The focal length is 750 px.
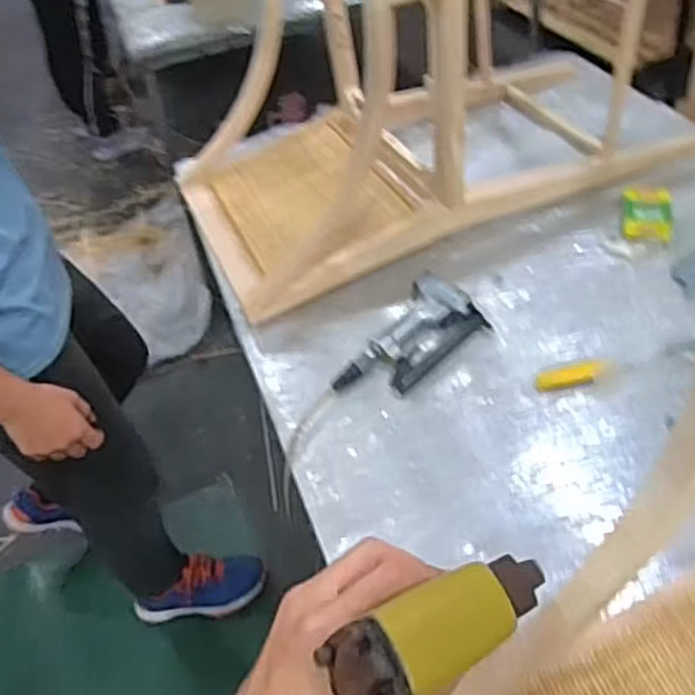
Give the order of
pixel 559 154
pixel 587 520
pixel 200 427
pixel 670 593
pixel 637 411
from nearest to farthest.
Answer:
pixel 670 593
pixel 587 520
pixel 637 411
pixel 559 154
pixel 200 427

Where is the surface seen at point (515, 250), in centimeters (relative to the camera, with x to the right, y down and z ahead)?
(28.3, -16.3, 123.2)

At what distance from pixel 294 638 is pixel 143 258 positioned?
7.116 feet

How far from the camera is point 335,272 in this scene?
1206mm

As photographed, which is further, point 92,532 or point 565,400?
point 92,532

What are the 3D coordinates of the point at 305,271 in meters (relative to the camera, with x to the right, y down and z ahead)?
(-0.065, -0.122, 1.178)

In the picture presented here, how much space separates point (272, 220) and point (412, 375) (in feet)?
1.420

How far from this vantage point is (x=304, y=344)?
1150mm

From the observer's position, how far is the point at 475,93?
5.342ft

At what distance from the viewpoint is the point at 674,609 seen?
72.5cm

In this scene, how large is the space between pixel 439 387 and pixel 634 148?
0.704m

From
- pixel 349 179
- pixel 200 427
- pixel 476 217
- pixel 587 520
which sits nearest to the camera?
pixel 587 520

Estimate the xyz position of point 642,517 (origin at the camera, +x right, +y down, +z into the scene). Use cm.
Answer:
(25.2, 14.4, 63.7)

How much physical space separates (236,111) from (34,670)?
1.239 m

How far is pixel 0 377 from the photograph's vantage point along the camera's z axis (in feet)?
3.271

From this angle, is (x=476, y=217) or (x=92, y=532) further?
(x=92, y=532)

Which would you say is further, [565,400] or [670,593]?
[565,400]

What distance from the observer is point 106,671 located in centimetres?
165.2

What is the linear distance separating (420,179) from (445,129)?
0.197 meters

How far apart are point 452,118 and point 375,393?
0.426m

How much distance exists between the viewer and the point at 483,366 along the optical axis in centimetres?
108.2

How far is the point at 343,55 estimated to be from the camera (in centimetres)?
144.3

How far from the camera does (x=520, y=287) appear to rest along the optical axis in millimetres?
1178
